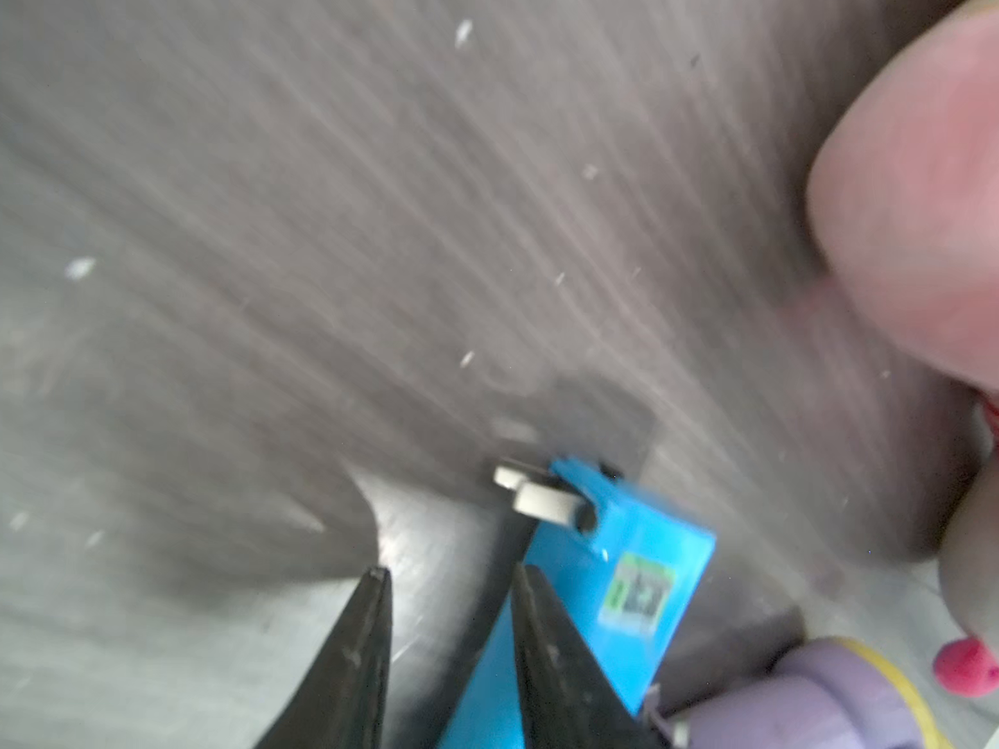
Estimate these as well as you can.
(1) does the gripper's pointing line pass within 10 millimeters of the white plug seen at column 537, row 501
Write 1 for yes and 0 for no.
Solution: 0
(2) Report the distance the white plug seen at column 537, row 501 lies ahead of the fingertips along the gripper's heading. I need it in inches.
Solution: 0.3
